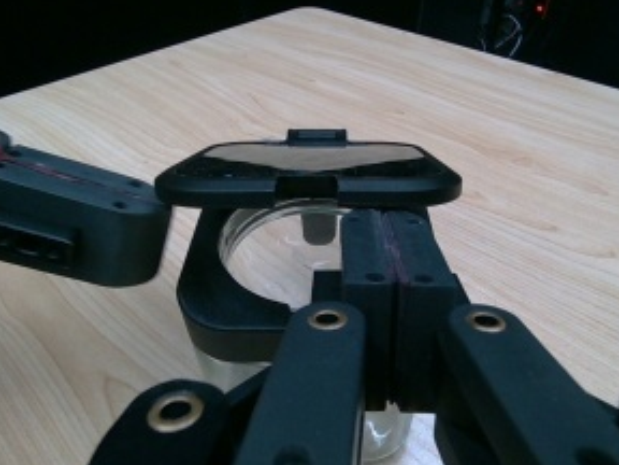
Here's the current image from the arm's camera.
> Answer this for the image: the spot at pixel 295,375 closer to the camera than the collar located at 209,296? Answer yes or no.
yes
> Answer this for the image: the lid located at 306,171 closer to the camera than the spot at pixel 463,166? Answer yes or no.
yes
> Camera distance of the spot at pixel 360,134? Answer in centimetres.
35.2
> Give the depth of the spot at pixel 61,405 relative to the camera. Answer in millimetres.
193
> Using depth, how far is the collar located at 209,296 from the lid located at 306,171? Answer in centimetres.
4.1
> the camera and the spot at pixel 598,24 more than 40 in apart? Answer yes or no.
yes
